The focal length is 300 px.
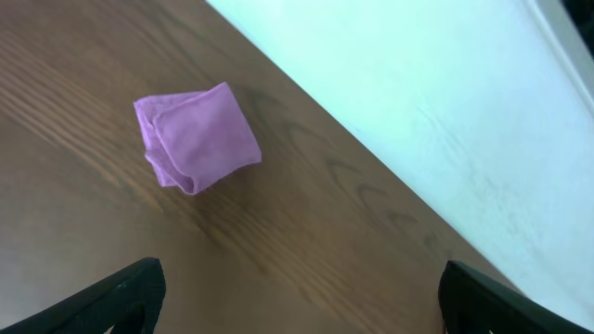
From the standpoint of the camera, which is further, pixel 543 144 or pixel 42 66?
pixel 543 144

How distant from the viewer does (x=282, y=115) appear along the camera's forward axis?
1.850 ft

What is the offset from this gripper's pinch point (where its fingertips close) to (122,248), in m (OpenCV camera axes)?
(-0.212, 0.063, 0.265)

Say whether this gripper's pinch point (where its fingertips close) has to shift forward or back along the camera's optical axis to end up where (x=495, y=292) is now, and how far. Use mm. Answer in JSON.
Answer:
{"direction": "back", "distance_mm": 26}

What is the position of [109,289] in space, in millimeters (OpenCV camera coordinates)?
(-46, 29, 72)

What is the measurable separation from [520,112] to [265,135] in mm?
444

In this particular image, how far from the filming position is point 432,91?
0.544 metres

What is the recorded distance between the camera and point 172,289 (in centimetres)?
37.9

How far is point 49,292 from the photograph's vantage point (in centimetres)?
31.3

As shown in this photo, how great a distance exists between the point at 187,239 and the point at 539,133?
616mm

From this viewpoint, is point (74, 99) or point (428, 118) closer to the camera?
point (74, 99)

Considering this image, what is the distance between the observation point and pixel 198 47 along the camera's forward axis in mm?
496

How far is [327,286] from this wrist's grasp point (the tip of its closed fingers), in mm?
459

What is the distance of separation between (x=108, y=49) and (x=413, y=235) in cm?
68.1

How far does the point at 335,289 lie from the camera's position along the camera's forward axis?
52.8 cm

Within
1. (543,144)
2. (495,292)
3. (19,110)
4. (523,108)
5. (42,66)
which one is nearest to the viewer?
(495,292)

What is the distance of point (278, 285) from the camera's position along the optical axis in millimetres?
467

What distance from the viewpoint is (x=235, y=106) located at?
464mm

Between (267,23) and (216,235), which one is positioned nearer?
(216,235)

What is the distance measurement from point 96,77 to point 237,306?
14.32 inches

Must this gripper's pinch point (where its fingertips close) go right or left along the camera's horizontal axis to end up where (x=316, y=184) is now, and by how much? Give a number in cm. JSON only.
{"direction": "right", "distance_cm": 3.2}

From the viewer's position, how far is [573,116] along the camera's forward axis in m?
0.490

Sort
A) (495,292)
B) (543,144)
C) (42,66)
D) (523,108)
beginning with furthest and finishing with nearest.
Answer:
(543,144) > (523,108) > (42,66) > (495,292)

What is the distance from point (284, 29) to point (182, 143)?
29.3cm

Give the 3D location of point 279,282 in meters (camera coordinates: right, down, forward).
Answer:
(-0.030, 0.179, 0.469)

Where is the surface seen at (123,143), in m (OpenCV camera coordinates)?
(-0.230, -0.032, 0.392)

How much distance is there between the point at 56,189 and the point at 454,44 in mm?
581
